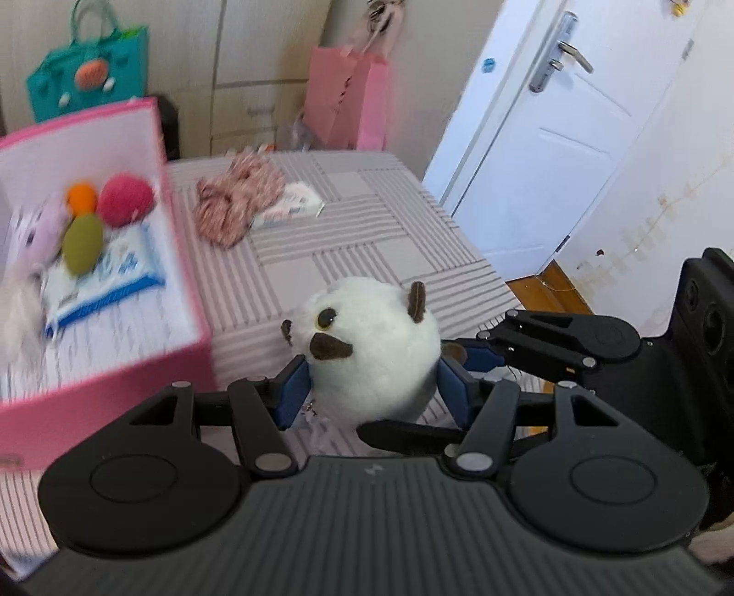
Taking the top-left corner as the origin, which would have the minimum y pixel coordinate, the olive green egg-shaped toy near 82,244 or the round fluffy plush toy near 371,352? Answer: The olive green egg-shaped toy.
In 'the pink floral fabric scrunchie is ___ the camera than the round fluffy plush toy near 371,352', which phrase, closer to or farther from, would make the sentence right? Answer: Farther from.
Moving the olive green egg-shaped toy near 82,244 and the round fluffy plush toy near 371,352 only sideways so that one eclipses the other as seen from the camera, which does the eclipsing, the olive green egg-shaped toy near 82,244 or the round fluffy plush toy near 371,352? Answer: The round fluffy plush toy.
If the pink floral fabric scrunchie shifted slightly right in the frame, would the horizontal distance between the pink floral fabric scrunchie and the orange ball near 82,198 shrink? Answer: No.
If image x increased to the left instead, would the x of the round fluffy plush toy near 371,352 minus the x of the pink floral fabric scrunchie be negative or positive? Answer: Negative.
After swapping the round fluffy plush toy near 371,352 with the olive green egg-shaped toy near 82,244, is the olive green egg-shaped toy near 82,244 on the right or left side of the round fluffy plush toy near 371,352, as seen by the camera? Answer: Right.
